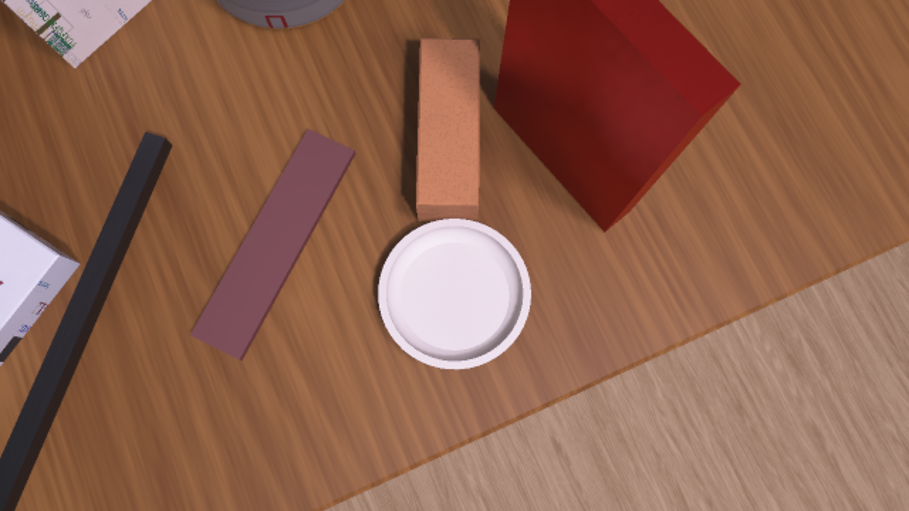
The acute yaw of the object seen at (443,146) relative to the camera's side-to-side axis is 89 deg.
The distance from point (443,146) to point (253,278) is 9.5 centimetres.
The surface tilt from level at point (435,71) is 0 deg.
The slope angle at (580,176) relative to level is 90 deg.
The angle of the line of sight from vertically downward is 13 deg.
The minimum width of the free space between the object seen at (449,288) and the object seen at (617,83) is 3.6 centimetres.
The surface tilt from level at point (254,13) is 90 deg.
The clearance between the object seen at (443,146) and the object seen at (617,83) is 0.7 centimetres.
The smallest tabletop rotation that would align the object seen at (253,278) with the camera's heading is 24 deg.
